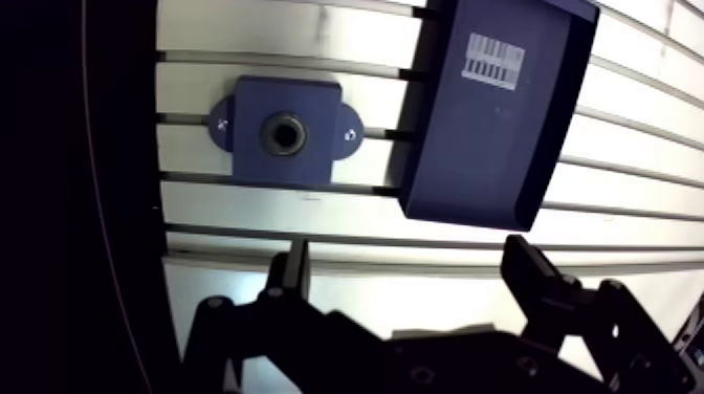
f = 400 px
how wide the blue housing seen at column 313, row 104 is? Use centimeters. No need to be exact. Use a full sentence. Width-wise, the blue housing seen at column 313, row 104 comes in at 8 cm.
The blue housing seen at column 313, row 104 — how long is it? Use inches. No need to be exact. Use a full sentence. The maximum extent of the blue housing seen at column 313, row 104 is roughly 5 in.
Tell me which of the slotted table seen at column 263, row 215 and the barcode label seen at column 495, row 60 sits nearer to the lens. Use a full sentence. Weighing the slotted table seen at column 263, row 215 against the barcode label seen at column 495, row 60 for camera distance, the nearer is the barcode label.
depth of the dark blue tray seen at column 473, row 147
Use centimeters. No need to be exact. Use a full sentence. The dark blue tray seen at column 473, row 147 sits 32 cm from the camera.
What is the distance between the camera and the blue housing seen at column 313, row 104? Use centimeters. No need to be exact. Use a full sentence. The range from the camera to the blue housing seen at column 313, row 104 is 28 cm.
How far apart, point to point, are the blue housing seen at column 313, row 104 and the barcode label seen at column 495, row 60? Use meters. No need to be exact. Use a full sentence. distance from the blue housing seen at column 313, row 104 to the barcode label seen at column 495, row 60 is roughly 0.15 m
